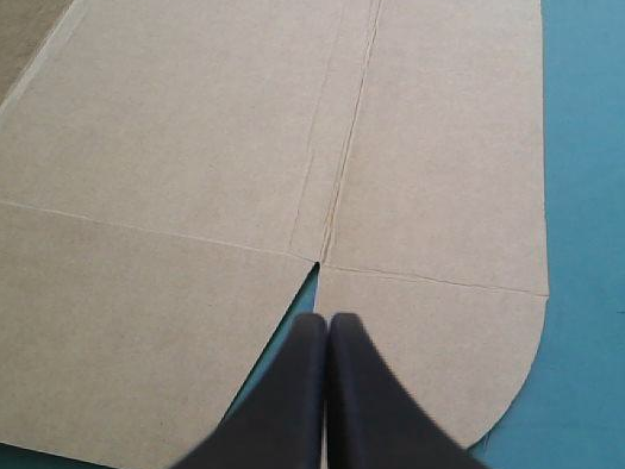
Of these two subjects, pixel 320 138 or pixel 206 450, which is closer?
pixel 206 450

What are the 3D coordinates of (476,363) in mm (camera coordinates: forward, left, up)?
(242, -67, -52)

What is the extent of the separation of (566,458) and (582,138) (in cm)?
15.9

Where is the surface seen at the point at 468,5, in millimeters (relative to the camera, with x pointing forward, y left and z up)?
(360, -97, 143)

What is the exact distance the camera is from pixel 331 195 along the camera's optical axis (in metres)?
0.29

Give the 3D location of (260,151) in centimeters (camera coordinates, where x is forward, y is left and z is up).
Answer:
(30.6, 2.7, 4.3)

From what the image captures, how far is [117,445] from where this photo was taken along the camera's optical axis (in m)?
0.23

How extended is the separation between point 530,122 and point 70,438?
0.852 feet

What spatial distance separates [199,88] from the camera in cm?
33.3

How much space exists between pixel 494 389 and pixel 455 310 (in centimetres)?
3.6

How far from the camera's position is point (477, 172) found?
29.2 cm

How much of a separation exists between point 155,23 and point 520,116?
22.8 centimetres

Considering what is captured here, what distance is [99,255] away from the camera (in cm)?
27.7

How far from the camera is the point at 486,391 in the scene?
0.775 ft

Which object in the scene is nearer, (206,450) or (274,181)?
(206,450)

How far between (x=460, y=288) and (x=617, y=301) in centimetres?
6.5

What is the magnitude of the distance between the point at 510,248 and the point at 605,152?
0.258 feet

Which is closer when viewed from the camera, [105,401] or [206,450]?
[206,450]

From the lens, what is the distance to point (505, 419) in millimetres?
231

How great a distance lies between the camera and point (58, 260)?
0.909 feet

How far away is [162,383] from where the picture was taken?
0.24m
